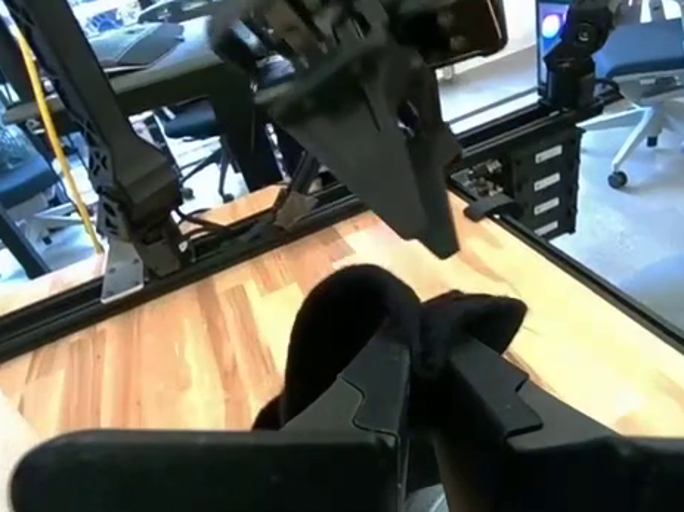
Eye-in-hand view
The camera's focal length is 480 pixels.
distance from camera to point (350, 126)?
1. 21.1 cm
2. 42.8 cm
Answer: 1
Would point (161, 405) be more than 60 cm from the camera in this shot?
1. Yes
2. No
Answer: 2
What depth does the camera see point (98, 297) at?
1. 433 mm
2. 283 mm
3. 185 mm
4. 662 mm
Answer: 4
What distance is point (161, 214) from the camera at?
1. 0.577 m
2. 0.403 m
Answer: 1
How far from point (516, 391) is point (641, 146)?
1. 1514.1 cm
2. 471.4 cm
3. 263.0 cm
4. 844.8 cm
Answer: 3
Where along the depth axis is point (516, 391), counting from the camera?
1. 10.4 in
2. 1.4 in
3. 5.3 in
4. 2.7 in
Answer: 4
